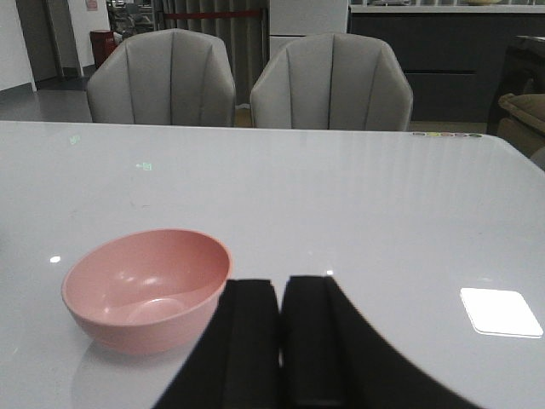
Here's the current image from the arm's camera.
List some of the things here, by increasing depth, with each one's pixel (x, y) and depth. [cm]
1. white square coaster: [490, 312], 37.8 cm
2. pink plastic bowl: [154, 290], 38.3 cm
3. gray upholstered chair: [336, 81], 122.1 cm
4. gray upholstered chair: [174, 77], 131.0 cm

